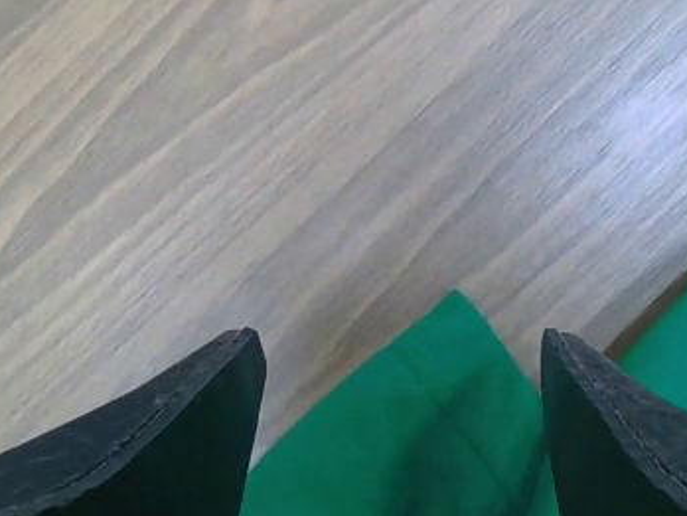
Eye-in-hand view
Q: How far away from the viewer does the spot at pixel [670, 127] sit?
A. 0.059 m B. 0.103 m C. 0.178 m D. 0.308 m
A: C
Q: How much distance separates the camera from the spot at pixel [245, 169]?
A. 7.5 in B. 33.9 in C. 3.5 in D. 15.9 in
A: A
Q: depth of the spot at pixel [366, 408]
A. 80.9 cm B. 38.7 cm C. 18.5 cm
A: C
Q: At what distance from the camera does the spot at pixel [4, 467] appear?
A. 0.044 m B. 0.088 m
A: B
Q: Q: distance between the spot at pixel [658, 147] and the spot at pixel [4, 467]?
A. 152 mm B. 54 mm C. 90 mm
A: A
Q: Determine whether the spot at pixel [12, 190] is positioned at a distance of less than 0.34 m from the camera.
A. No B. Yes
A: B
